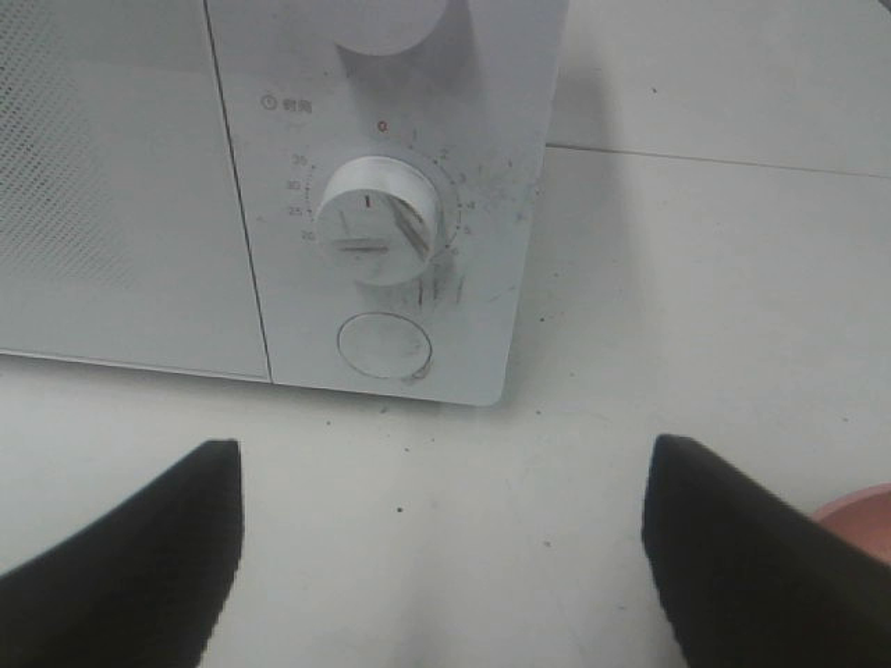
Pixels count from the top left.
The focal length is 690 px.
Input: Could you tell me the side and height adjustment to line the gripper up with the microwave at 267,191?
Output: 5.3 centimetres left; 2.8 centimetres up
Input: What's the approach distance from the fingertips to the round button at 382,344?
Output: ~13.7 centimetres
Input: How far away along the pointing direction is the microwave from the gripper fingertips?
Output: ~11.8 centimetres
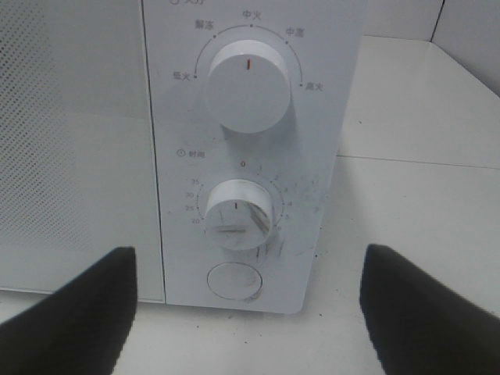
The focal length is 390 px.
Input: Could you tell me the side and height adjustment to line the gripper up with the microwave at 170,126?
Output: 3.8 centimetres left; 2.4 centimetres up
Input: What's the approach distance from the fingertips to the microwave?
Output: ~8.9 centimetres
Input: How far away along the pointing direction is the round button at 237,281 from the gripper fingertips?
Output: ~11.0 centimetres
